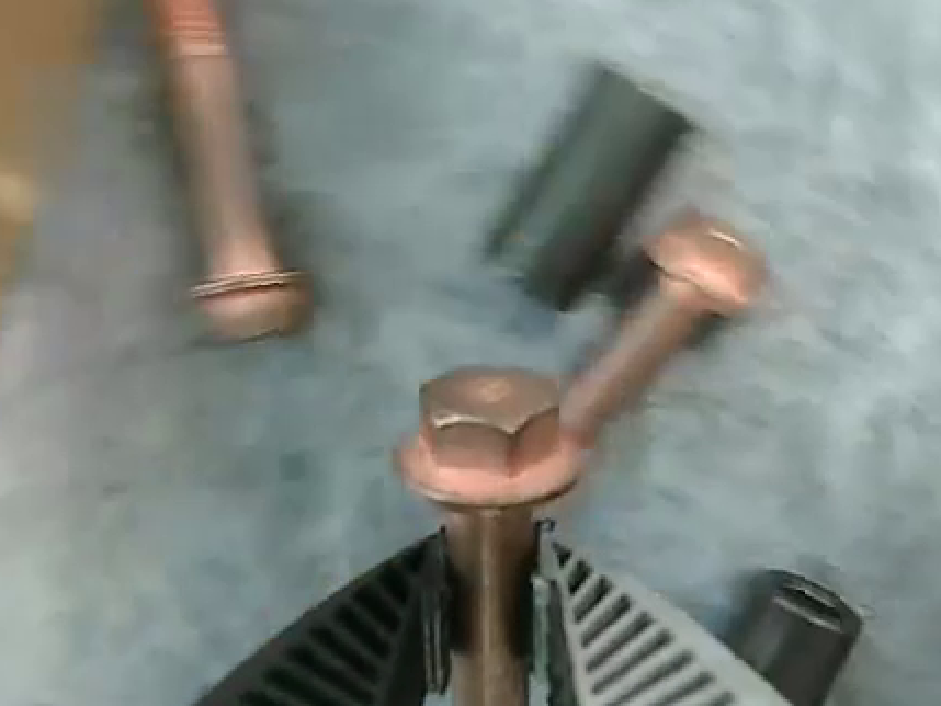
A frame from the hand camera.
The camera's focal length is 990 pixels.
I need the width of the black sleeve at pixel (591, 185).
17 mm
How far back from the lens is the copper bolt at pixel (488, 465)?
108 mm
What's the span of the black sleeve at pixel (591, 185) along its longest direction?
33 mm
